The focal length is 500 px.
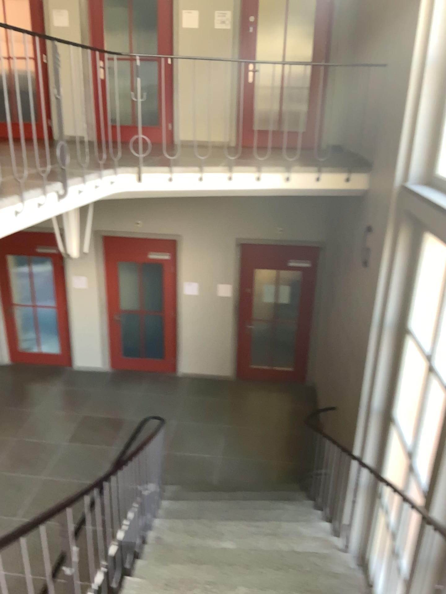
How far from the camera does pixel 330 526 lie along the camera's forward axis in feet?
14.5

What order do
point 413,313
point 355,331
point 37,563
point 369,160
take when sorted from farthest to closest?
point 355,331, point 369,160, point 413,313, point 37,563

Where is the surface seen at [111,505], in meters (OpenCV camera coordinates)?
(-0.66, 1.23, 2.92)

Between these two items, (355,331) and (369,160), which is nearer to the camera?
(369,160)

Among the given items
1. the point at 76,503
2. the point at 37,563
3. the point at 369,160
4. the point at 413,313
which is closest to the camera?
the point at 37,563

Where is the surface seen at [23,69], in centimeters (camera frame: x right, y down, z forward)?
(-112, -126, 279)

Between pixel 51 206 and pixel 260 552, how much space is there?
117 inches

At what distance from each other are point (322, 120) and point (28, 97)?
2.81m

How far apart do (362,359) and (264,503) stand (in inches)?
66.7

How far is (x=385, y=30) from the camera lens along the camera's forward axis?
423 centimetres

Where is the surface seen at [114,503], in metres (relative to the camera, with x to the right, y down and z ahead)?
(-0.65, 1.24, 2.97)

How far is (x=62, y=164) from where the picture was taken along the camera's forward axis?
354 cm

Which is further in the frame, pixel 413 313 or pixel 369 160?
pixel 369 160

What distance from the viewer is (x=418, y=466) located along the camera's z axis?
3.42 meters

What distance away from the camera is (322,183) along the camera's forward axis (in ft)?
15.6

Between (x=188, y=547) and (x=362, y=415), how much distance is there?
6.46ft

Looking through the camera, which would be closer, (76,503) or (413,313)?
(76,503)

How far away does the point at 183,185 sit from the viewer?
4559 millimetres

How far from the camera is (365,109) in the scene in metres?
4.47

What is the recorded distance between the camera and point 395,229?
4102mm

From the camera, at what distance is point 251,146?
4.62m

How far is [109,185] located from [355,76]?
94.6 inches

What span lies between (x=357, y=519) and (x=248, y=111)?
3665 millimetres
